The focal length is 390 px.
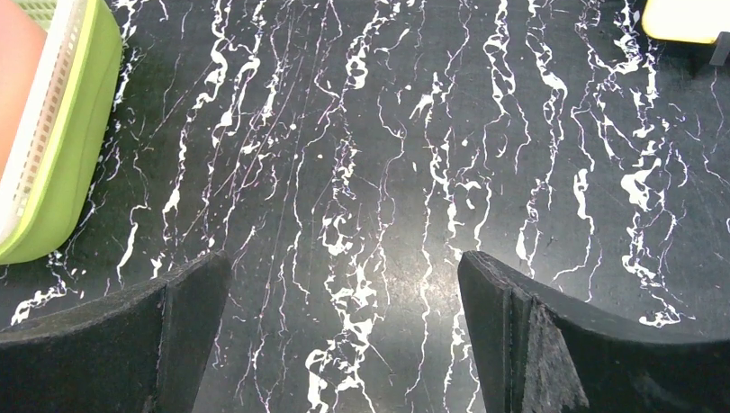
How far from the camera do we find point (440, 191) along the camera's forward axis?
403 millimetres

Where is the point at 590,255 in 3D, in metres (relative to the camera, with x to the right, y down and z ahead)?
(0.217, 0.047, 0.372)

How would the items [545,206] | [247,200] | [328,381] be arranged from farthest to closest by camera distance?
[247,200], [545,206], [328,381]

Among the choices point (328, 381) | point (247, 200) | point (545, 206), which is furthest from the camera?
point (247, 200)

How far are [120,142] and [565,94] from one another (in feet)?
1.659

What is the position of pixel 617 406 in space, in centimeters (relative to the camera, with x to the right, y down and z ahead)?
(4.1, 3.2, 6.2)

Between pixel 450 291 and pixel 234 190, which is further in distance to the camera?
pixel 234 190

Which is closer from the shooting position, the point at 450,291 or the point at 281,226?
the point at 450,291

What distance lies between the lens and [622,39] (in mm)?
433

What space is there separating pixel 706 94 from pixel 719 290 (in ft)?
0.666

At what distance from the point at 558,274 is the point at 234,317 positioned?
12.52 inches

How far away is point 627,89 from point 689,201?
13.1 centimetres

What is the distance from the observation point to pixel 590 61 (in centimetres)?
42.9

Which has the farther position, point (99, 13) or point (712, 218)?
point (99, 13)

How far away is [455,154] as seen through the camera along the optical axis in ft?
1.355

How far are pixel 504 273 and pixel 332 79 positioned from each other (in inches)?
15.09

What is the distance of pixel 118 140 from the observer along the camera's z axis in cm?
45.4

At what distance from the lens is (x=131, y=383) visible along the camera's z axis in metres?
0.083

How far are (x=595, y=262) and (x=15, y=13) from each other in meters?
0.601

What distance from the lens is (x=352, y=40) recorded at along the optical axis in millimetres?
464

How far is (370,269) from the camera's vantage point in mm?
387

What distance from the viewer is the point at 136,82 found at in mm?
475

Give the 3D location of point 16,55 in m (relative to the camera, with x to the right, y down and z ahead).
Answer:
(-0.322, -0.140, 0.361)
